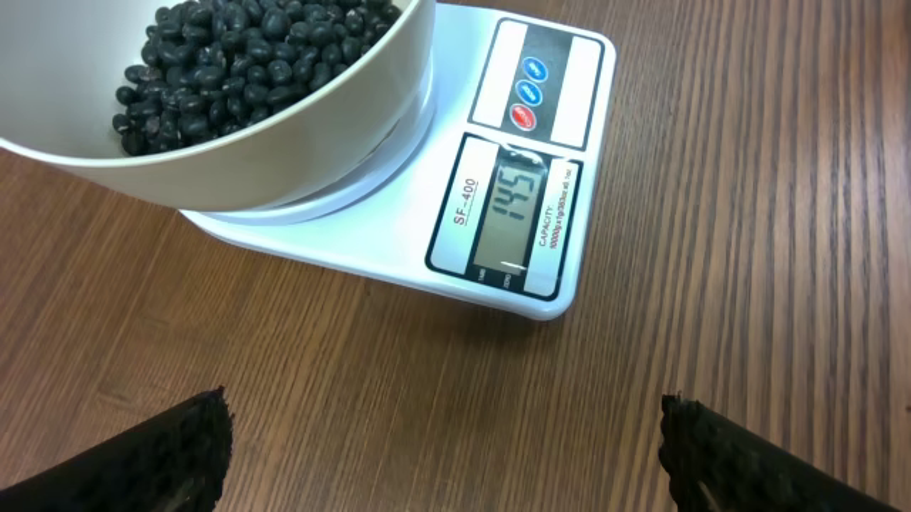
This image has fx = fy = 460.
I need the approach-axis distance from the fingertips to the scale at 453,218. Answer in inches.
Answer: Approx. 4.5 inches.
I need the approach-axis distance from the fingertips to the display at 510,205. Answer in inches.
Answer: Approx. 4.7 inches.
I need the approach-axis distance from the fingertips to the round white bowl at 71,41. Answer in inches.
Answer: Approx. 5.5 inches.
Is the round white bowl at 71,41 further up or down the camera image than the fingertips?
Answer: Up.
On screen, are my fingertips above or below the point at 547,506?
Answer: Above.
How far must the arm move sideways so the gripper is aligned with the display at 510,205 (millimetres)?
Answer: Right: 23 millimetres.
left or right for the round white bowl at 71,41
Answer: Left.
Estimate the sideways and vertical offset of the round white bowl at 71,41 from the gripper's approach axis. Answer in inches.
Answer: Left: 6.3 inches, up: 2.7 inches.
